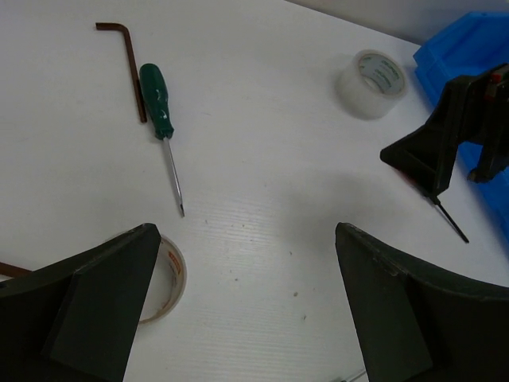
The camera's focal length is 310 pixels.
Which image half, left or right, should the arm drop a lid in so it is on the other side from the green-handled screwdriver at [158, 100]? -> Right
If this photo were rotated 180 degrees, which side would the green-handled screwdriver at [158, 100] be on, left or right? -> Right
